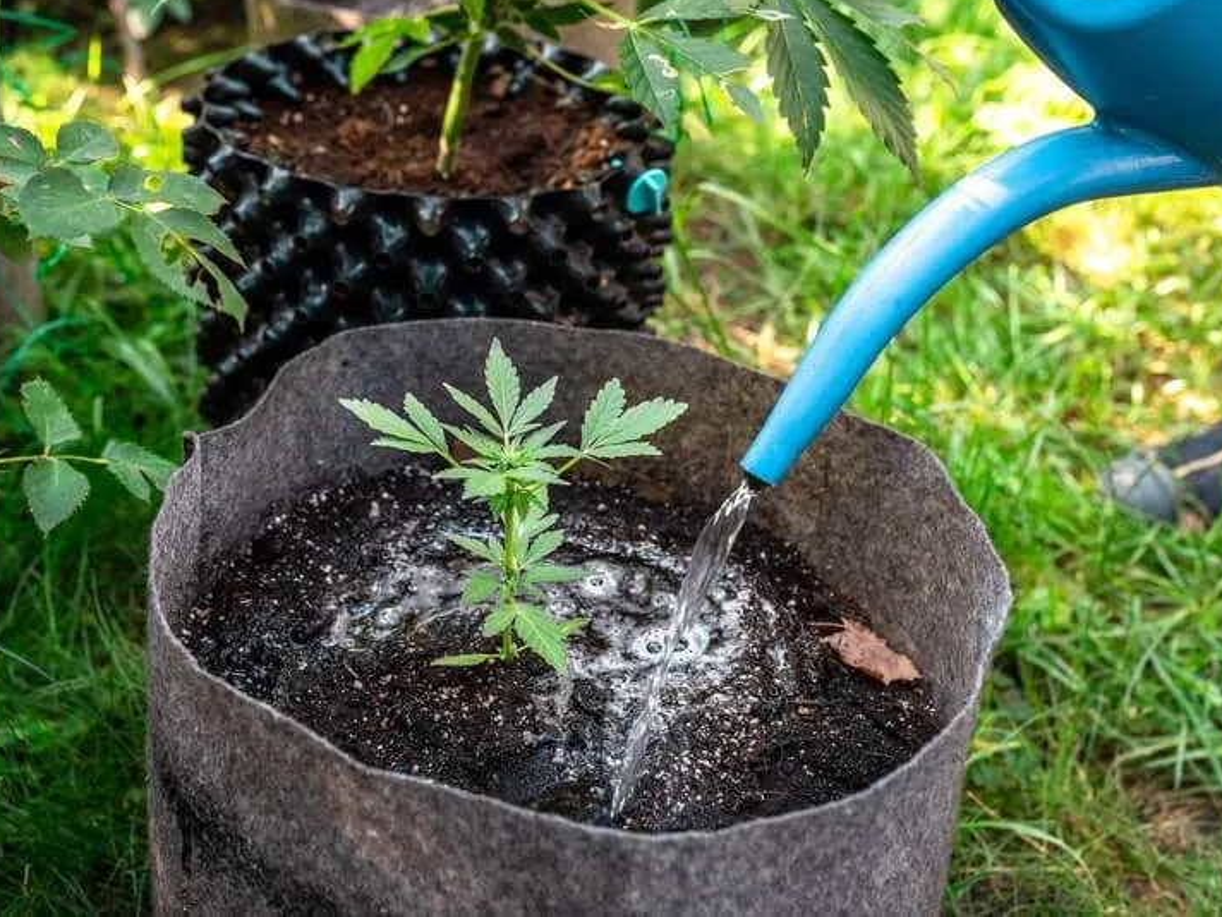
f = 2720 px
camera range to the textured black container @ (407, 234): 133 cm.
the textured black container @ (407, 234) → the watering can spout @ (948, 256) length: 33 cm.
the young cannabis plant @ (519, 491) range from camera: 108 cm.
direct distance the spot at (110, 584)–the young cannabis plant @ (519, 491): 44 cm.
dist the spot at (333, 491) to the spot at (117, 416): 37 cm.
